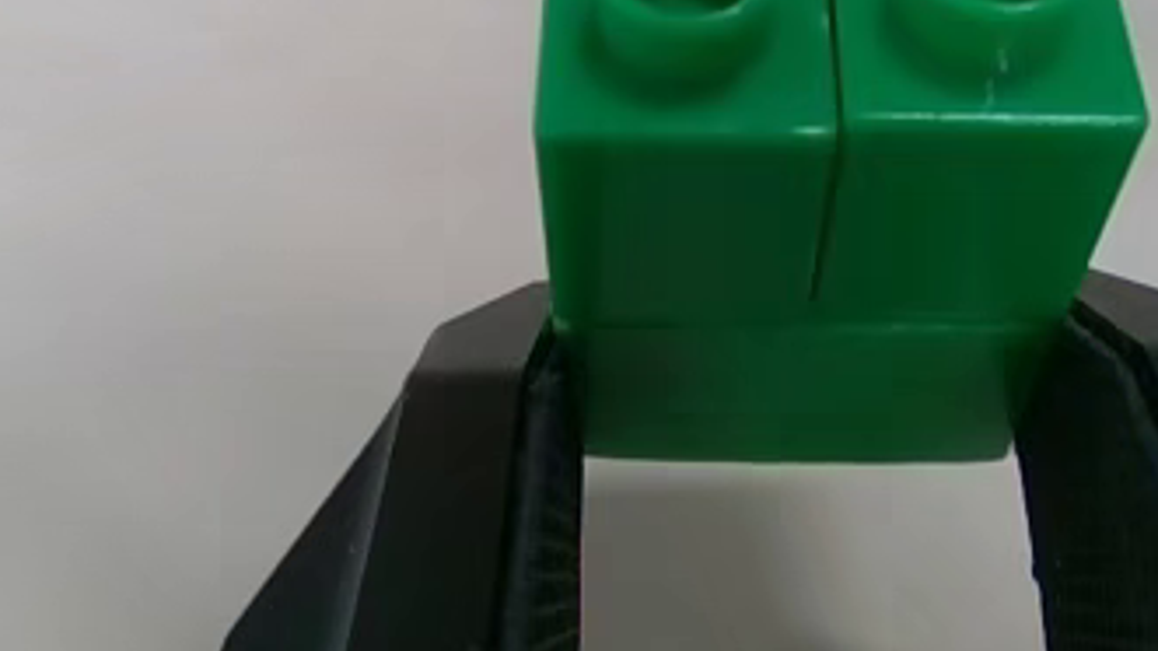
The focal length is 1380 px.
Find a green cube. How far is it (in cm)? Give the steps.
Position in the image: (687, 96)
Edges: (547, 22), (827, 22)
Apparent size = 827 − 547 = 280 px
Physical size ≈ 1.6 cm
Depth = focal length × physical size / apparent size = 1380 × 1.6 / 280 = 7.9 cm
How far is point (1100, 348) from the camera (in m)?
0.08
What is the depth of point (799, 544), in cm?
11.9
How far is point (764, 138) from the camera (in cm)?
7.4
